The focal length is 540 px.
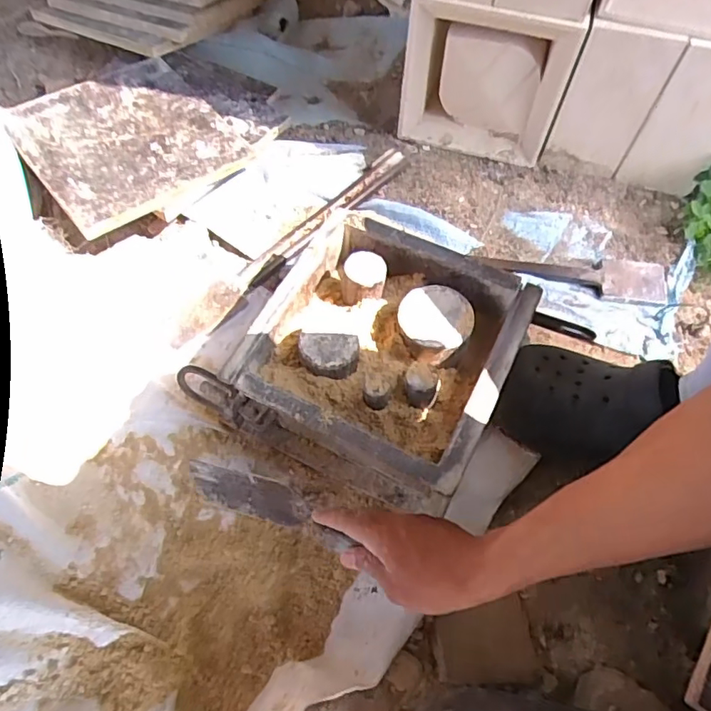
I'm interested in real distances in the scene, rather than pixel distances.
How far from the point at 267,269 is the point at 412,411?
0.28 metres

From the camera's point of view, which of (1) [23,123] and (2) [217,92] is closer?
(1) [23,123]

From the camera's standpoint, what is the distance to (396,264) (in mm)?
592

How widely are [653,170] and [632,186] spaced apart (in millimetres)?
30

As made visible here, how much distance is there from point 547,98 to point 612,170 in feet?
0.47

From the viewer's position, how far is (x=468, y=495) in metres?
0.56

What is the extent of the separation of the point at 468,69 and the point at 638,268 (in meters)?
0.33

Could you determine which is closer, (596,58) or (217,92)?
(596,58)

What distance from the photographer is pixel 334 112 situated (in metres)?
0.80

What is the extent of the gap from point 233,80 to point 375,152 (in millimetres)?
232

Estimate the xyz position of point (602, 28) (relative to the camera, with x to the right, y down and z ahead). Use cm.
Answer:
(27.0, -35.8, 60.0)

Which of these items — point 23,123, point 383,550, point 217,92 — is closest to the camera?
point 383,550

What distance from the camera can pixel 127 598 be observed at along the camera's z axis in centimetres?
50.7

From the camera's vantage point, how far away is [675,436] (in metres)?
0.31

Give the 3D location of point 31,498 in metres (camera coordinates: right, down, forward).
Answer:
(-0.329, 0.145, 0.547)

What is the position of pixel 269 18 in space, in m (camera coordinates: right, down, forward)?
(-0.133, -0.523, 0.843)

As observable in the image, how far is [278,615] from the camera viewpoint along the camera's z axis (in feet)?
1.67

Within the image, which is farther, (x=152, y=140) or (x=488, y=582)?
(x=152, y=140)

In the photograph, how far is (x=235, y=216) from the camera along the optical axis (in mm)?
721

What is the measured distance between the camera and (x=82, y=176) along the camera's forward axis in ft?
2.14

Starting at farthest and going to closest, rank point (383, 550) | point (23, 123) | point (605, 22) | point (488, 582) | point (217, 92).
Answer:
point (217, 92)
point (23, 123)
point (605, 22)
point (383, 550)
point (488, 582)

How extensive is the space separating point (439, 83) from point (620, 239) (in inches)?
12.32

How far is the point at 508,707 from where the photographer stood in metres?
0.40
